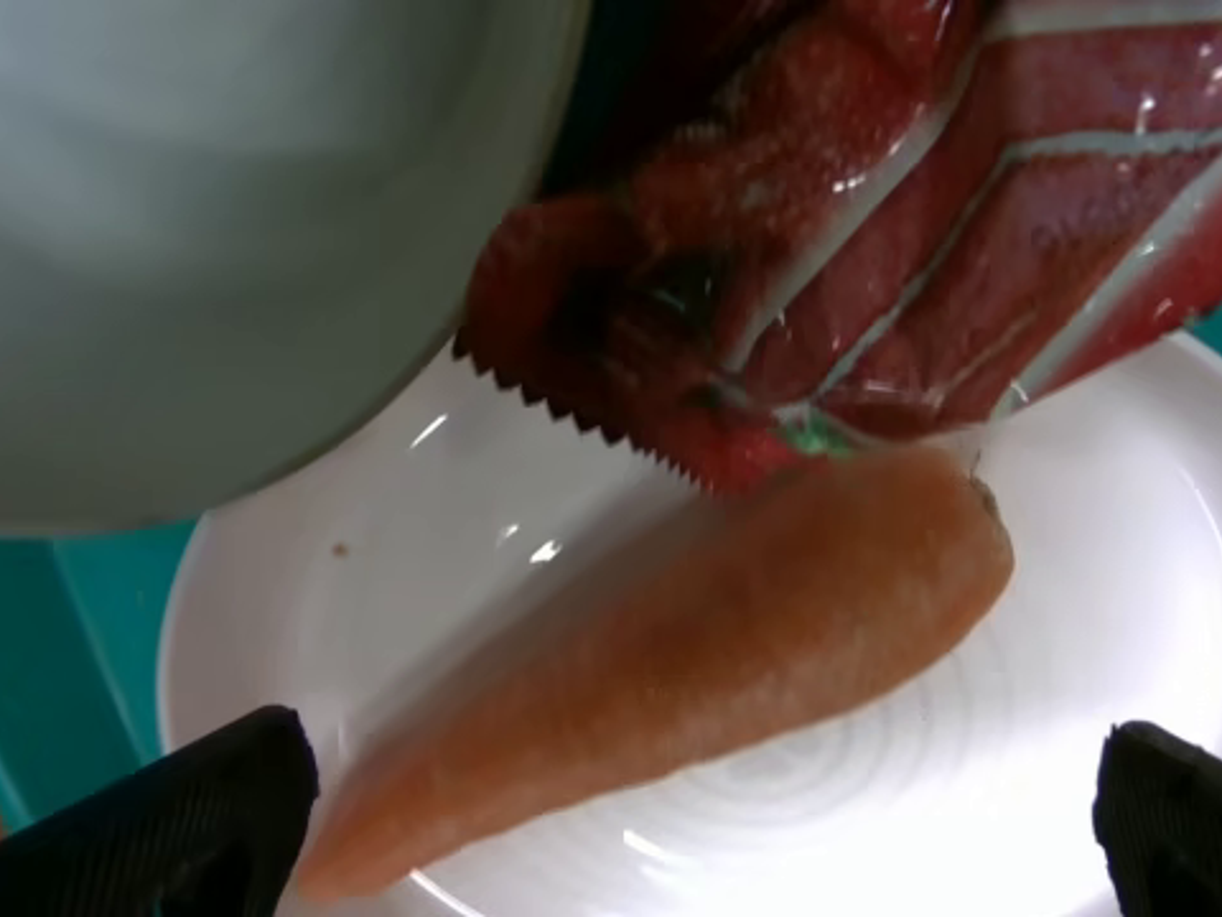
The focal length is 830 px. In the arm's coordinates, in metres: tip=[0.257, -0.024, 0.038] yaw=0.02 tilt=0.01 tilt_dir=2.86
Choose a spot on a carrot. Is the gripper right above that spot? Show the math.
Carrot: pixel (810, 610)
Going straight down, the gripper lands at: (702, 662)
Error right in the picture ≈ 0.014 m
Error up in the picture ≈ 0.010 m
Picture right, in the arm's axes = (cos(yaw), sin(yaw)) = (cos(0.02), sin(0.02)) = (1.000, 0.020)
Picture up, in the arm's axes = (-sin(yaw), cos(yaw)) = (-0.020, 1.000)
Move = error right × picture right + error up × picture up = 0.014 × (1.000, 0.020) + 0.010 × (-0.020, 1.000) = (0.014, 0.010) m
New position = tip + move = (0.257, -0.024) + (0.014, 0.010) = (0.271, -0.014) m
Length of the move = √(0.014² + 0.010²) = 0.017 m
Lined up (within 0.02 m)? 0.017 < 0.02, so yes
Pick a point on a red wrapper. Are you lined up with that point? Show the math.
Red wrapper: pixel (968, 189)
Going straight down, the gripper lands at: (702, 662)
Error right in the picture ≈ 0.021 m
Error up in the picture ≈ 0.063 m
Picture right, in the arm's axes = (cos(yaw), sin(yaw)) = (cos(0.02), sin(0.02)) = (1.000, 0.020)
Picture up, in the arm's axes = (-sin(yaw), cos(yaw)) = (-0.020, 1.000)
Move = error right × picture right + error up × picture up = 0.021 × (1.000, 0.020) + 0.063 × (-0.020, 1.000) = (0.020, 0.063) m
New position = tip + move = (0.257, -0.024) + (0.020, 0.063) = (0.277, 0.039) m
Length of the move = √(0.020² + 0.063²) = 0.066 m
Lined up (within 0.02 m)? 0.066 ≥ 0.02, so no
